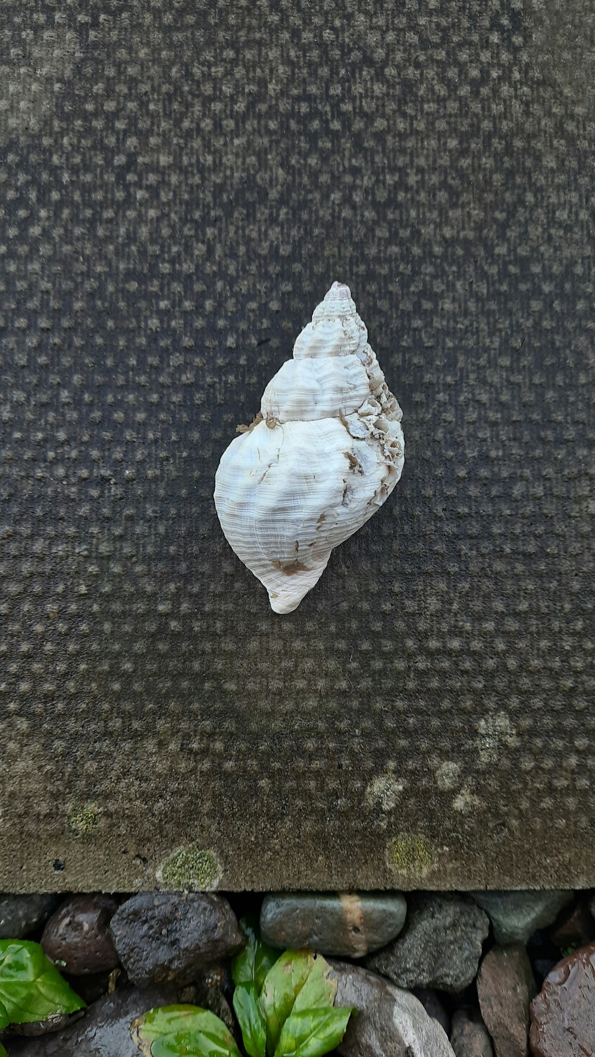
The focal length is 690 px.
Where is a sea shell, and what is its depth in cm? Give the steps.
Location: (310, 456)
Opposite edges: (275, 612), (348, 289)
Size in the image = √((348 − 275)² + (612 − 289)²) = 331 px
Real size ≈ 7.9 cm
Depth = focal length × real size ÷ size in the image = 690 × 7.9 ÷ 331 = 16.5 cm
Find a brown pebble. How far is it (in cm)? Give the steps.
Location: (81, 936)
Opposite edges: (72, 975), (92, 895)
Size in the image = √((92 − 72)² + (975 − 895)²) = 82 px
Real size ≈ 2.1 cm
Depth = focal length × real size ÷ size in the image = 690 × 2.1 ÷ 82 = 17.7 cm
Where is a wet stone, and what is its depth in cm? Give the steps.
Location: (332, 921)
Opposite edges: (260, 922), (403, 921)
Size in the image = √((403 − 260)² + (922 − 921)²) = 143 px
Real size ≈ 3.7 cm
Depth = focal length × real size ÷ size in the image = 690 × 3.7 ÷ 143 = 17.9 cm
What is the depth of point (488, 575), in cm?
18.4
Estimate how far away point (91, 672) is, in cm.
18.2
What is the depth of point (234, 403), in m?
0.184
